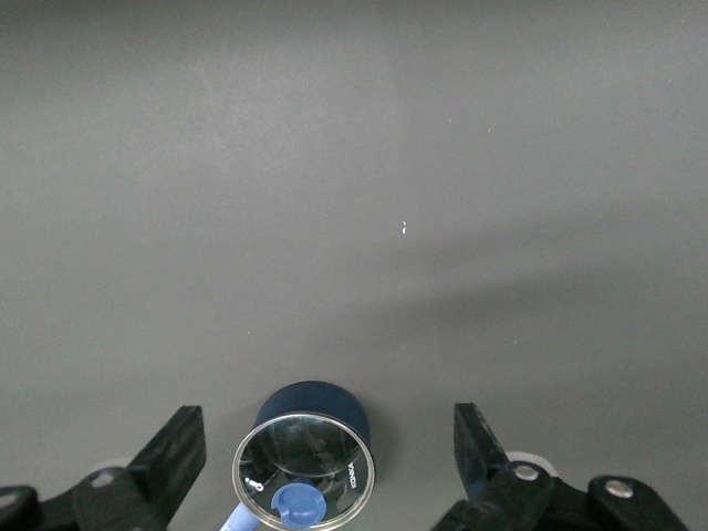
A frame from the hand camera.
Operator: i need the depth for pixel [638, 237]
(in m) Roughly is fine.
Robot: Approx. 0.52 m
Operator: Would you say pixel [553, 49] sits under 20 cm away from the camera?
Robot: No
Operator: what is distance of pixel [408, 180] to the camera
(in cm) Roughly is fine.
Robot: Approx. 51 cm
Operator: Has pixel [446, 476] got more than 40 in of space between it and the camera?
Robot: No
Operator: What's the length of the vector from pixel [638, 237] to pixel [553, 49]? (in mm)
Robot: Approx. 247 mm
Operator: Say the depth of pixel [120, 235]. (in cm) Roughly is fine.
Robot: Approx. 52 cm
